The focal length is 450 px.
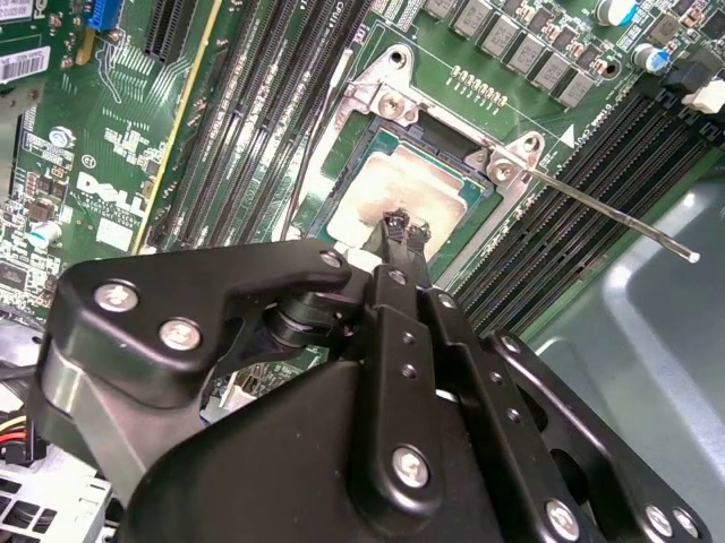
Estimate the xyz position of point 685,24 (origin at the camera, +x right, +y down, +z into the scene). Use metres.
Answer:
(0.100, -0.075, 0.136)

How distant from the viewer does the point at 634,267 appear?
7.09 inches

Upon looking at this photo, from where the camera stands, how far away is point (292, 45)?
143mm

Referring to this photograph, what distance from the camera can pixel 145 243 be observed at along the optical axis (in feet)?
0.523

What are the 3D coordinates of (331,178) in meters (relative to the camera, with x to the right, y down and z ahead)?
(-0.011, -0.033, 0.167)

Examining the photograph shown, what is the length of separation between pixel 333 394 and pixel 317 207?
105 millimetres

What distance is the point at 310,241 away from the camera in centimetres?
12.1

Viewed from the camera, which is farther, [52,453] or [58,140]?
[52,453]

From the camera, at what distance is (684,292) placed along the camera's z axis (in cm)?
15.8

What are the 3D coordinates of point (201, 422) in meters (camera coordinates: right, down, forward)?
(-0.025, 0.024, 0.069)

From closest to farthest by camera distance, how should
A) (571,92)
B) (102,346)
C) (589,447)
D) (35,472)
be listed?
(102,346) < (589,447) < (571,92) < (35,472)

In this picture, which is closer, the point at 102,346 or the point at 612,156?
the point at 102,346

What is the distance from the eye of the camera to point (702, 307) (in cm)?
15.0

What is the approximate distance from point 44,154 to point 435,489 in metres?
0.181

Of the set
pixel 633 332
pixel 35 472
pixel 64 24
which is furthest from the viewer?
pixel 35 472

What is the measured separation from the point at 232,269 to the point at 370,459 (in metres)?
0.049

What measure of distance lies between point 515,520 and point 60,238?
19.8 centimetres

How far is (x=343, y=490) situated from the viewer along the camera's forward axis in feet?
0.207

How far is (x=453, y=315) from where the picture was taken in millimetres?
125

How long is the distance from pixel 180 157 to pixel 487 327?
0.144m

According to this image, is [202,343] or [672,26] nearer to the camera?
[202,343]

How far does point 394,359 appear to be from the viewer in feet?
0.280

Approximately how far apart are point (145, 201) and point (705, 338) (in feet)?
0.673
